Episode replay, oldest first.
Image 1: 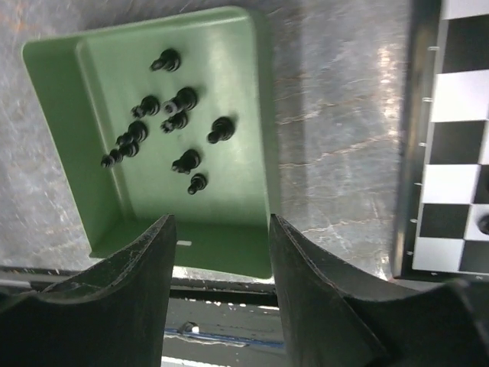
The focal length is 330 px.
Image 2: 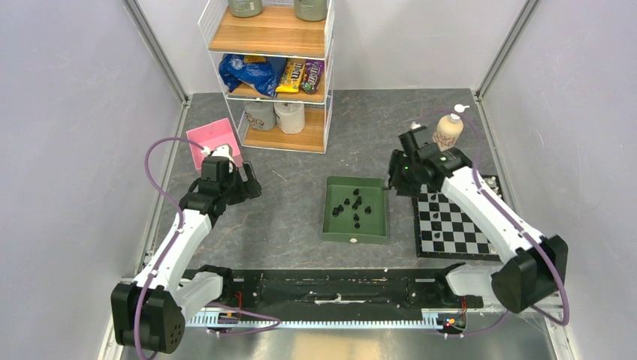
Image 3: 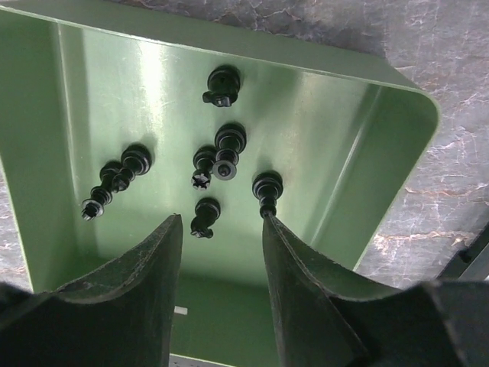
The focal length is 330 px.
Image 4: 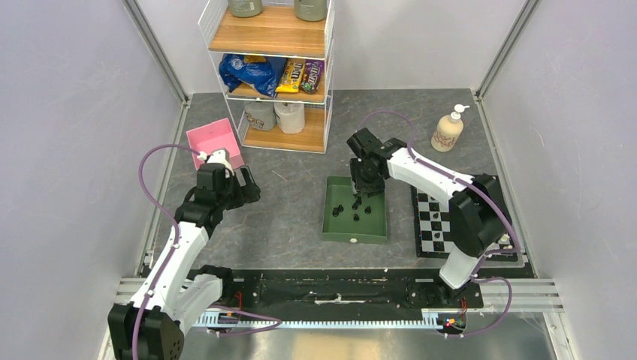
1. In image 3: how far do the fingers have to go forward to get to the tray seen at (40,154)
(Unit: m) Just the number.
0.049
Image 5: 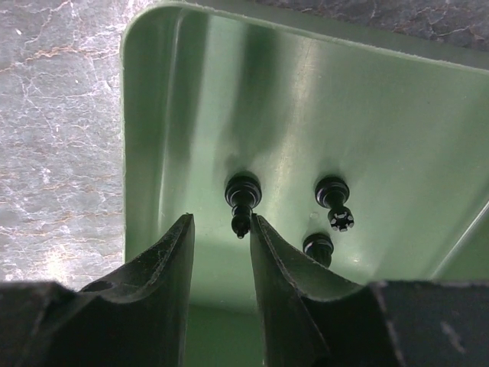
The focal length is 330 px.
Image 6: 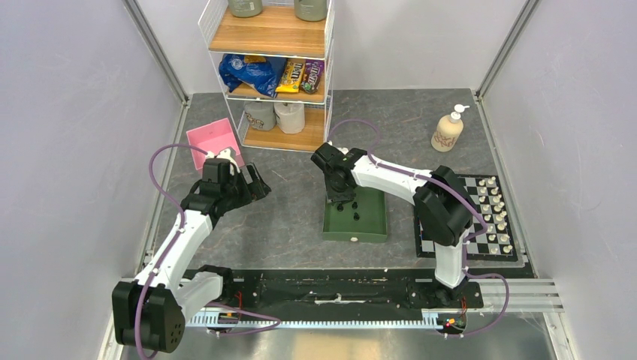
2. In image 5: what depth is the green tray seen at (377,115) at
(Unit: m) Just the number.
0.152
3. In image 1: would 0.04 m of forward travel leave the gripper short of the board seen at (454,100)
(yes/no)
yes
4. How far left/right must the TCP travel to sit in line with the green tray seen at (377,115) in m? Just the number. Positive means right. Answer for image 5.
0.073
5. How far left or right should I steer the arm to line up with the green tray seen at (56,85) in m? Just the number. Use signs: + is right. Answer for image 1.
-0.141
